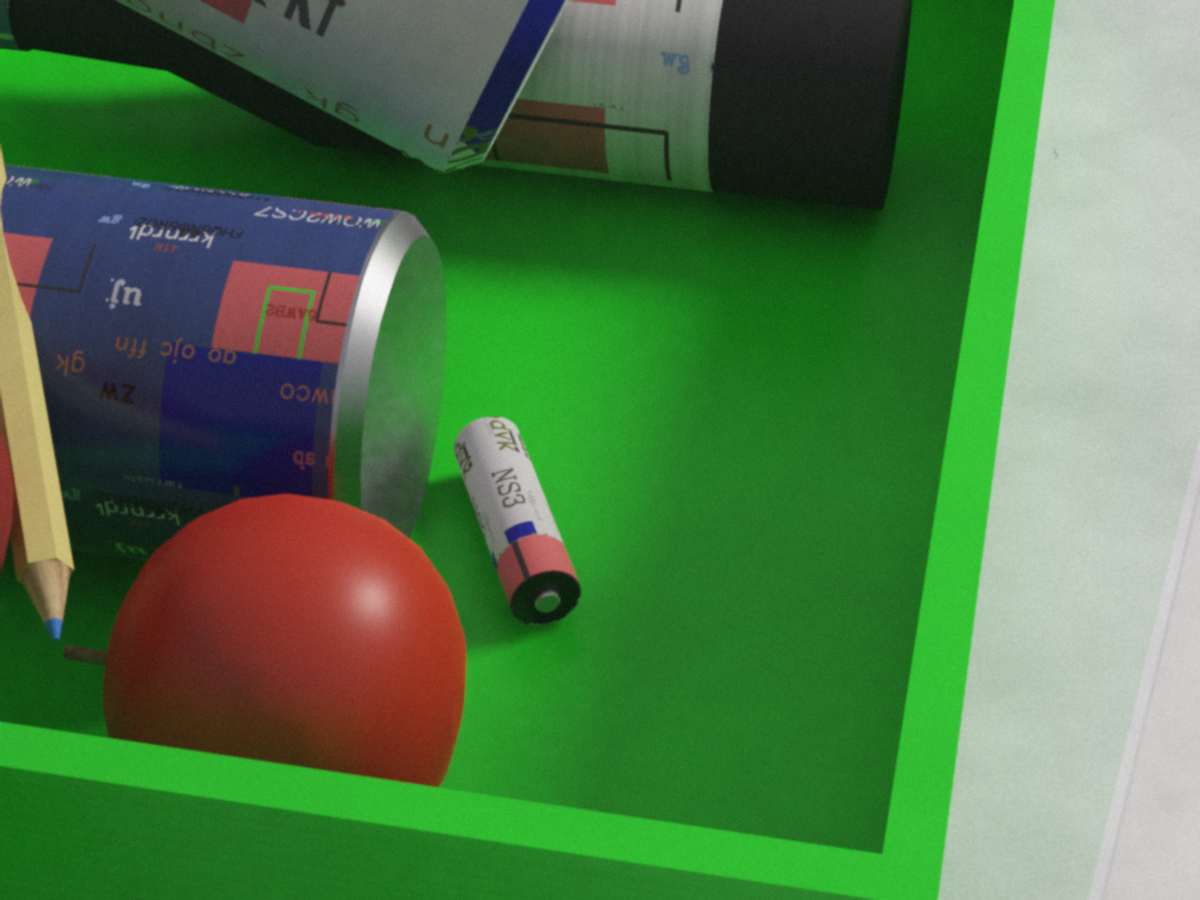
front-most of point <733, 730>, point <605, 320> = Point <733, 730>
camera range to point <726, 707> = 50 centimetres
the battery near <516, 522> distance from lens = 52 centimetres
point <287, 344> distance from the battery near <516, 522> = 7 centimetres
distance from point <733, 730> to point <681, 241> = 16 centimetres
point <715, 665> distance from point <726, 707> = 1 centimetre
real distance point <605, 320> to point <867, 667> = 12 centimetres
